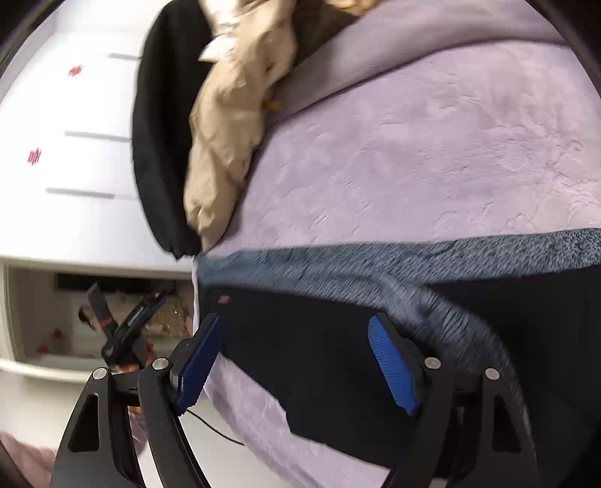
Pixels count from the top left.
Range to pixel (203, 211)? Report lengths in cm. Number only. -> 34.1
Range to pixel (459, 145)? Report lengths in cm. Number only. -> 11.8
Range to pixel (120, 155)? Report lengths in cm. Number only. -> 103.8
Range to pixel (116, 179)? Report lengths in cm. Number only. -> 106.0
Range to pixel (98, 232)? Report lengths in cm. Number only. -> 104.7
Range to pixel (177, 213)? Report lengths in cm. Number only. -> 39.8
